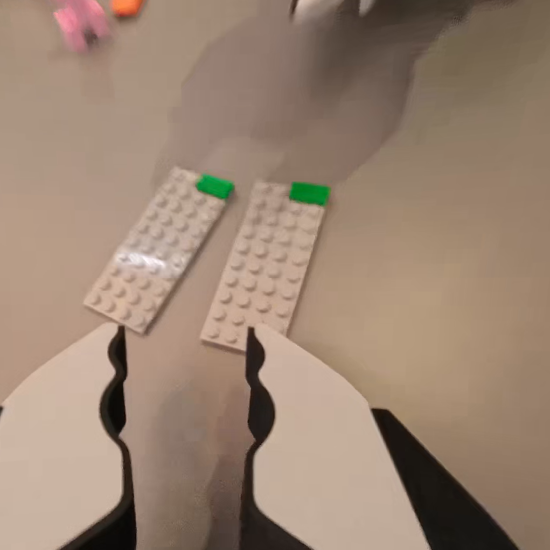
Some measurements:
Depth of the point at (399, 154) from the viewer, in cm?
around 22.2 cm
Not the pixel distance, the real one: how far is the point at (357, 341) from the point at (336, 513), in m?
around 0.110 m
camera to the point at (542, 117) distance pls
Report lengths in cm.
around 23.0 cm
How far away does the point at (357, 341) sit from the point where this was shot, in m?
around 0.175 m
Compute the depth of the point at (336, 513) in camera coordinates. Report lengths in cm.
around 6.8 cm
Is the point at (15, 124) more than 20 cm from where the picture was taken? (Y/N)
Y
